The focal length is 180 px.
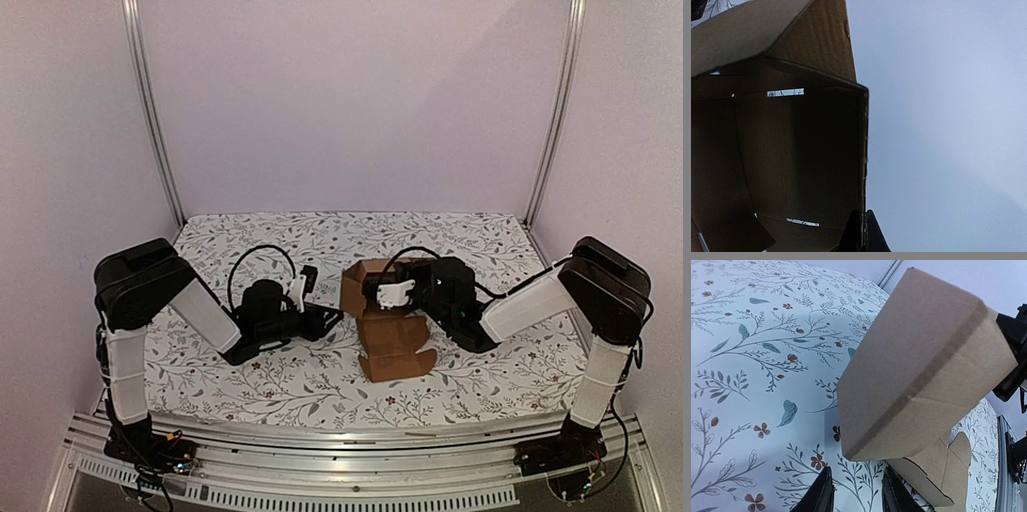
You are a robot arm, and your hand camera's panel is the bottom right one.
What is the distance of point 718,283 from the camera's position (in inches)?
7.44

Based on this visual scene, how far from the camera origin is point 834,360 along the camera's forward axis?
21.5cm

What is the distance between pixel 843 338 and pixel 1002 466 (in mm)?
452

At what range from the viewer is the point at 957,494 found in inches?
6.48

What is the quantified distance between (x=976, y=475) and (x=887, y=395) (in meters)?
0.272

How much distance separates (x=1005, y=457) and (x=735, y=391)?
565 millimetres

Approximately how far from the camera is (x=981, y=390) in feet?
0.263

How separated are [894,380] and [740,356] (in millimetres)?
148

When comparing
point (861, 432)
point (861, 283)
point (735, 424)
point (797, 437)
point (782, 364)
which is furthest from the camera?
point (861, 283)

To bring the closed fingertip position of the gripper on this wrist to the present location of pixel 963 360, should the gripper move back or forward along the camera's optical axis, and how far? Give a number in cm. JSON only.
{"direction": "back", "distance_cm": 3.3}

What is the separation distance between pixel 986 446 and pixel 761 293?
1.688 ft

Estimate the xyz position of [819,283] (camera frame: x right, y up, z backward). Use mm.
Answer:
(-85, 225, -357)

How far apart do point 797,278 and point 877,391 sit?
0.351m

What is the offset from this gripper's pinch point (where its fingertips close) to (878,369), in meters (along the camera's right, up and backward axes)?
(0.011, 0.060, -0.002)

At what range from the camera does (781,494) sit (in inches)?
3.89

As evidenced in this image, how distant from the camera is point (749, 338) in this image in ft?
0.544

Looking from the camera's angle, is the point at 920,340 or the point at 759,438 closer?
the point at 920,340

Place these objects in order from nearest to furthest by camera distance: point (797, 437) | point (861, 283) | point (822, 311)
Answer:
point (797, 437), point (822, 311), point (861, 283)

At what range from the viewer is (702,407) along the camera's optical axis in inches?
3.97

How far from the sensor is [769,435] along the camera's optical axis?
0.121 metres

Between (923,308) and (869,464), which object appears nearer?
(923,308)

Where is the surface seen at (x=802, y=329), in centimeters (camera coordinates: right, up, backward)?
(-7.3, 7.1, -22.1)

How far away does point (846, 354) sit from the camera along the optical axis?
23.6cm

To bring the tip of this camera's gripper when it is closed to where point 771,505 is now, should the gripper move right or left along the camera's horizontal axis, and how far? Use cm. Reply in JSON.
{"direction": "left", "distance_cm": 5.7}

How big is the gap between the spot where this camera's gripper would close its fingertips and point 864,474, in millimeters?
56

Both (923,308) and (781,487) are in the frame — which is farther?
(781,487)

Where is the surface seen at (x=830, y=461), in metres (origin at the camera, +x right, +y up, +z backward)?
(-0.021, -0.063, -0.135)
